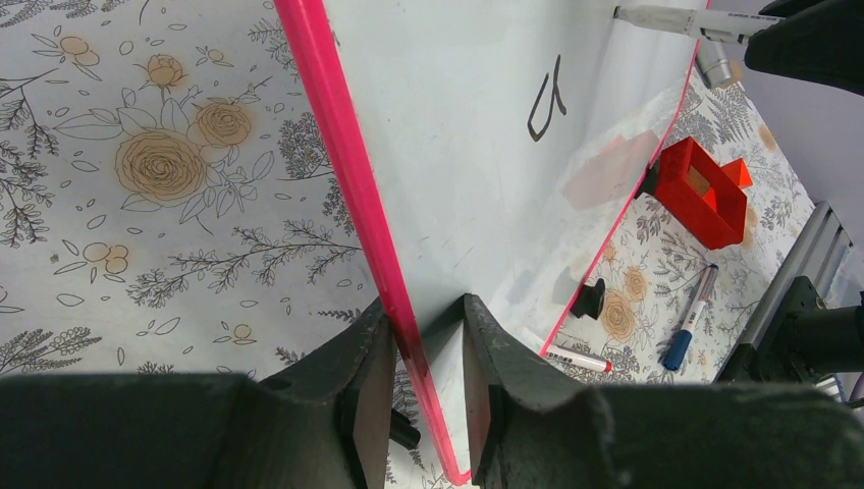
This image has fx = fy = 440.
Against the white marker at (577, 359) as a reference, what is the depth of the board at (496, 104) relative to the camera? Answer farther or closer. closer
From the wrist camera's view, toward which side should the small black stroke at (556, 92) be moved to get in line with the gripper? left
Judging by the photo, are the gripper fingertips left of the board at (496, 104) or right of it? left
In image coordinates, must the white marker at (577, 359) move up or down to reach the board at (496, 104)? up
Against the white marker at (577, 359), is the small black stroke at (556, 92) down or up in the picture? up
